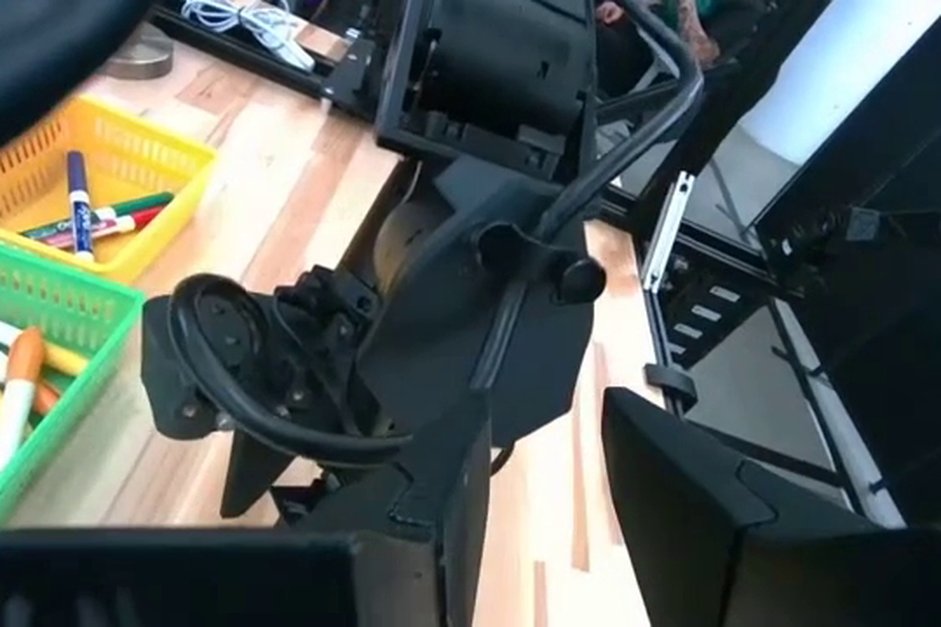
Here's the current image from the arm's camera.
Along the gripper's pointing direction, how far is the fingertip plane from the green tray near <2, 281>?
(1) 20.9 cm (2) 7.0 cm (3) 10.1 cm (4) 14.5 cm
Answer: (1) 20.9 cm
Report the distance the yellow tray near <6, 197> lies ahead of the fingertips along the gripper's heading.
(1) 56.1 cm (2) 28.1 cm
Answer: (2) 28.1 cm
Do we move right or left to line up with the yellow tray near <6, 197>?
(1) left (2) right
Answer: (1) left
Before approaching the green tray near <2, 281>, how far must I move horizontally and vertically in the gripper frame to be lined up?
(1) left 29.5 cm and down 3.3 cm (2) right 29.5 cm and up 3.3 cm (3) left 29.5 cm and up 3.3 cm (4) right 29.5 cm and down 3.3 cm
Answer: (1) left 29.5 cm and down 3.3 cm
